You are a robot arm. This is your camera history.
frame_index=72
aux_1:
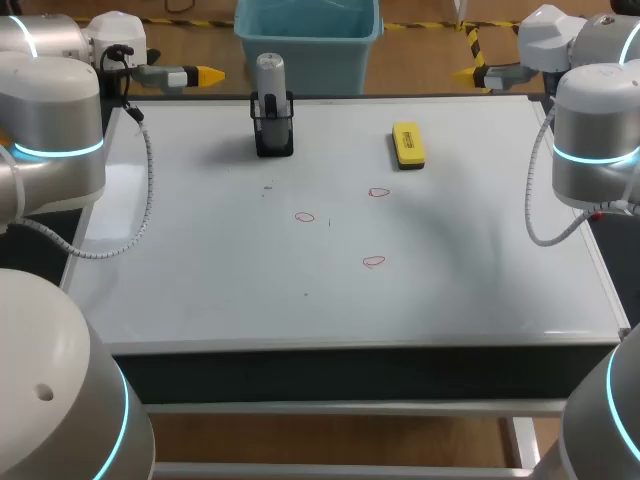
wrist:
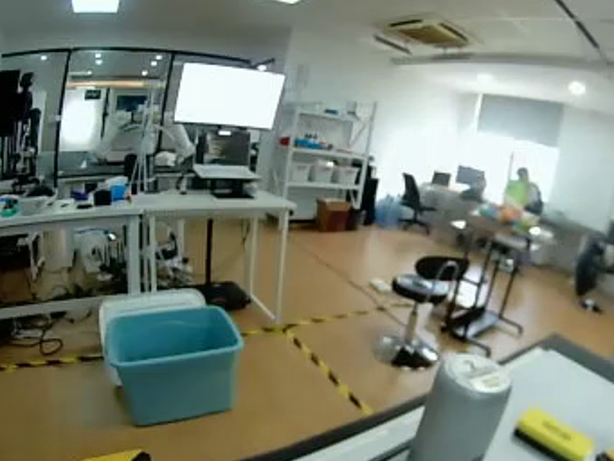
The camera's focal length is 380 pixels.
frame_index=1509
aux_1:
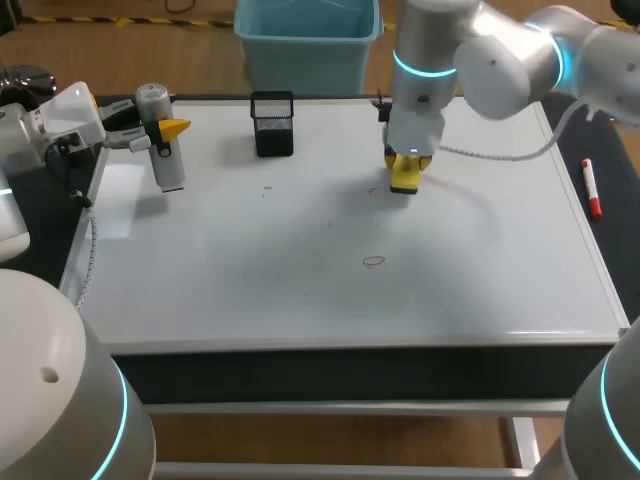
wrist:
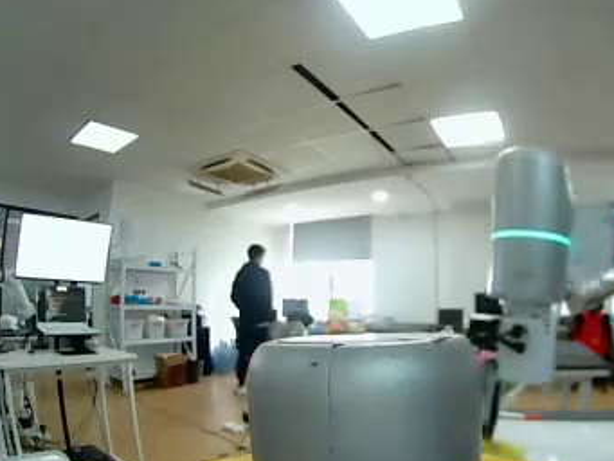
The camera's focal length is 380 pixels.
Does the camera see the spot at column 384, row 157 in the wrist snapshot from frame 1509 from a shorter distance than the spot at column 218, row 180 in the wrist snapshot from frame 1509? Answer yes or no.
Yes.
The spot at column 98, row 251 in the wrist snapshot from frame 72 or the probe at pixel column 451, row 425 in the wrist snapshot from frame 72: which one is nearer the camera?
The probe at pixel column 451, row 425 in the wrist snapshot from frame 72.
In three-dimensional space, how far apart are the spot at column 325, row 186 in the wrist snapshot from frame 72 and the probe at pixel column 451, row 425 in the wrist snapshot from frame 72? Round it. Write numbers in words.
Four hundred sixty centimetres.
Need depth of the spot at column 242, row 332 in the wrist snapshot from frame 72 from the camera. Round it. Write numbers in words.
Two hundred twelve centimetres.
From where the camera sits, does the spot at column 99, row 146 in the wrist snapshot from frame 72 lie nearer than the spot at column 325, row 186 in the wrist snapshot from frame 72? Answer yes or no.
Yes.
